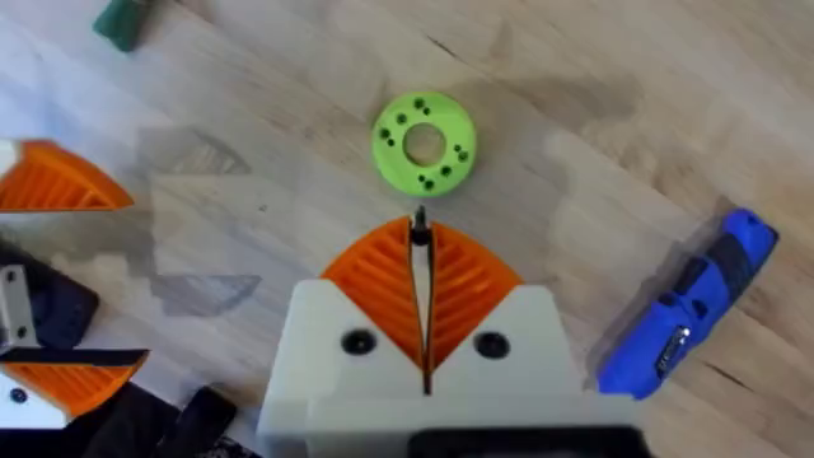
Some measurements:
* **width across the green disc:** 86 mm
